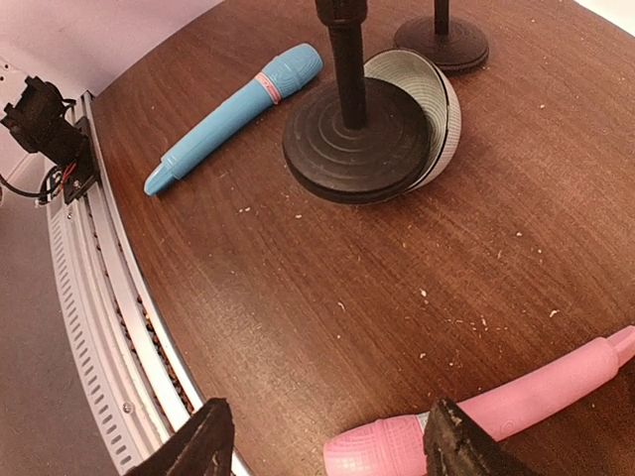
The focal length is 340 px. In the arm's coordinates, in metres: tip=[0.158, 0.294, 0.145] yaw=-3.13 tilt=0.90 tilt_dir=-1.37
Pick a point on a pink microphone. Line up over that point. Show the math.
Pink microphone: at (384, 446)
Where the gripper would land: (374, 400)
Gap right in the image ≈ 0.010 m
Gap up in the image ≈ -0.027 m
Image right, in the arm's axes = (cos(yaw), sin(yaw)) = (cos(-3.13), sin(-3.13)) = (-1.000, -0.012)
Image up, in the arm's axes = (-sin(yaw), cos(yaw)) = (0.012, -1.000)
Move = gap right * image right + gap up * image up = 0.010 * (-1.000, -0.012) + (-0.027) * (0.012, -1.000) = (-0.010, 0.027) m
New position = tip + move = (0.158, 0.294) + (-0.010, 0.027) = (0.148, 0.321) m
Length of the move = sqrt((-0.010)^2 + 0.027^2) = 0.029 m
Lined up already (within 0.02 m)? 0.029 >= 0.02, so no
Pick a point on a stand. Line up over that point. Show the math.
Stand: at (452, 44)
Where the gripper would land: (374, 400)
Gap right in the image ≈ 0.121 m
Gap up in the image ≈ 0.329 m
Image right, in the arm's axes = (cos(yaw), sin(yaw)) = (cos(-3.13), sin(-3.13)) = (-1.000, -0.012)
Image up, in the arm's axes = (-sin(yaw), cos(yaw)) = (0.012, -1.000)
Move = gap right * image right + gap up * image up = 0.121 * (-1.000, -0.012) + 0.329 * (0.012, -1.000) = (-0.117, -0.330) m
New position = tip + move = (0.158, 0.294) + (-0.117, -0.330) = (0.041, -0.036) m
Length of the move = sqrt((-0.117)^2 + (-0.330)^2) = 0.350 m
Lined up already (within 0.02 m)? 0.350 >= 0.02, so no
